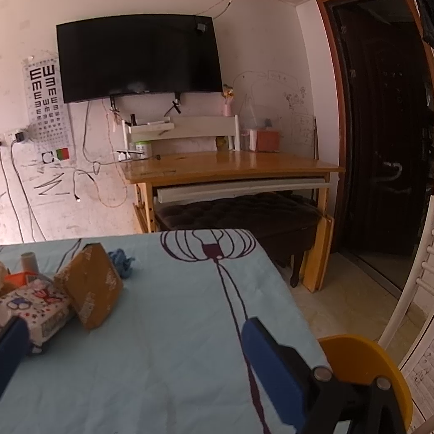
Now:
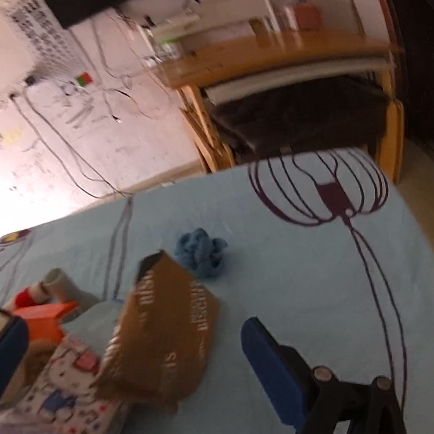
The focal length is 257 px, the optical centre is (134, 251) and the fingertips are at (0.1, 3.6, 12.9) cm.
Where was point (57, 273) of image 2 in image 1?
[30, 253]
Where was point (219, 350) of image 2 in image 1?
[118, 310]
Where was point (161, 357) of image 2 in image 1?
[86, 292]
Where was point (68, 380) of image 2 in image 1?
[28, 297]
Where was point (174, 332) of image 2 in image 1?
[96, 281]
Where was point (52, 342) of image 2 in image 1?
[20, 284]
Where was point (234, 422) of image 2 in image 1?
[125, 343]
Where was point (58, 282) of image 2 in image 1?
[30, 258]
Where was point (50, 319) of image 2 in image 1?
[20, 275]
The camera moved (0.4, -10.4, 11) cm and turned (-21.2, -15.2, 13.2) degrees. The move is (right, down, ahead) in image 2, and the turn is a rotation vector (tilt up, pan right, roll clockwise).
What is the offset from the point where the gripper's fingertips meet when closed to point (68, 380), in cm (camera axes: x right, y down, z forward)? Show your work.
In image 1: (28, 297)
Lens distortion: significant, but it mostly cancels in the depth
With the camera's turn undone = (28, 297) rotated by (21.2, 15.2, -13.2) degrees = (104, 215)
Shift in y = 215 - 380 = -165 px
Pixels from centre = 215 - 251 = -36 px
Depth = (focal length * move down - pixels from centre * move ahead) / shift = (257 * (-10.4) - (-36) * 11) / (-165) = (-2672.8 - (-396)) / (-165) = -2276.8 / (-165) = 13.8 cm
Right of the camera ≈ -4.0 cm
Down from the camera ≈ 7.9 cm
From the fingertips = (right, down, depth) - fingertips = (-4.0, 7.9, 13.8) - (0.1, 3.6, 12.9) = (-4.1, 4.3, 0.9) cm
Would closing now pinch that exact spot? no
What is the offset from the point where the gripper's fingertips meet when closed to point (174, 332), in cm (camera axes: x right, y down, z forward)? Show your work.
In image 1: (96, 281)
Lens distortion: small
With the camera's turn undone = (96, 281) rotated by (21.2, 15.2, -13.2) degrees = (161, 185)
Shift in y = 185 - 332 = -147 px
Pixels from centre = 185 - 251 = -66 px
Depth = (focal length * move down - pixels from centre * move ahead) / shift = (257 * (-10.4) - (-66) * 11) / (-147) = (-2672.8 - (-726)) / (-147) = -1946.8 / (-147) = 13.2 cm
Right of the camera ≈ 2.2 cm
Down from the camera ≈ 4.4 cm
From the fingertips = (right, down, depth) - fingertips = (2.2, 4.4, 13.2) - (0.1, 3.6, 12.9) = (2.1, 0.8, 0.3) cm
Would closing now pinch that exact spot? maybe
